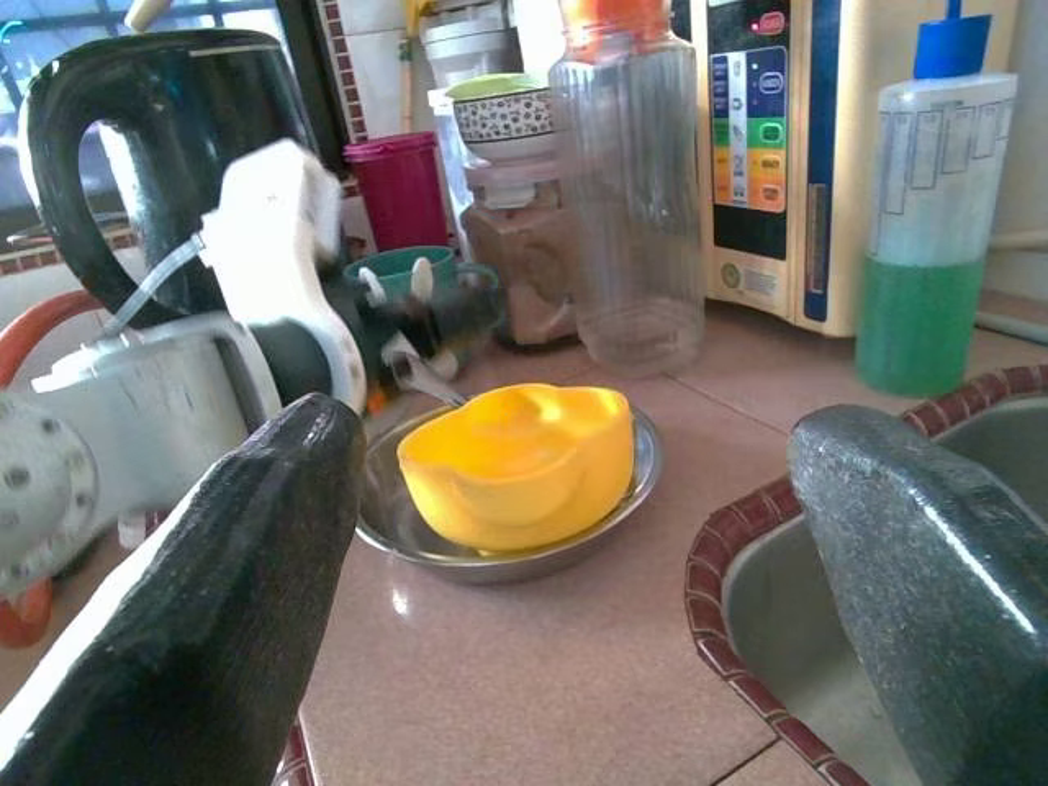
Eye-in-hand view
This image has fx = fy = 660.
Tell me the width of the yellow bowl in the real world.
10.6 centimetres wide.
What's the distance from my viewpoint to the silver dish?
Somewhere near 34.6 centimetres.
